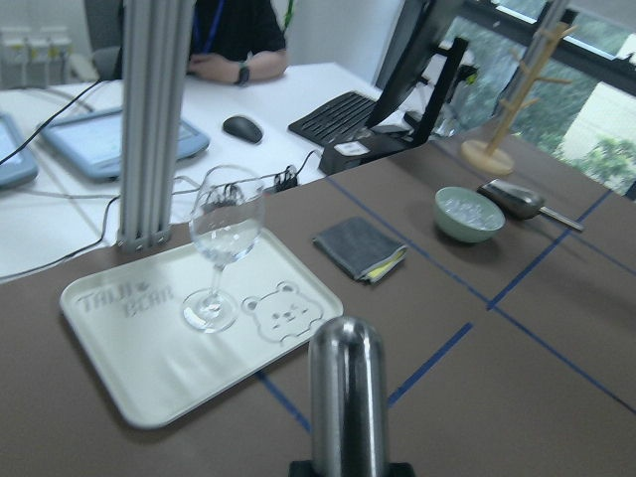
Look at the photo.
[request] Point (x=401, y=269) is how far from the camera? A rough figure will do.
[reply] approximately 77 centimeters
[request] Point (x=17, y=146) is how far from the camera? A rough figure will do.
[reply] approximately 88 centimeters
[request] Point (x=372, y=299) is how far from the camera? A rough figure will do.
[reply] approximately 69 centimeters
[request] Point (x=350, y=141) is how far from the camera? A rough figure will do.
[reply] approximately 119 centimeters
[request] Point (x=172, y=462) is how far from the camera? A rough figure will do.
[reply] approximately 44 centimeters
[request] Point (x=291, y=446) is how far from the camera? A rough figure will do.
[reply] approximately 48 centimeters
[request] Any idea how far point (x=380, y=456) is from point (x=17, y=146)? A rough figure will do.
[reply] approximately 98 centimeters
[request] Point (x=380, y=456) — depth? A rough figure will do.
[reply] approximately 13 centimeters
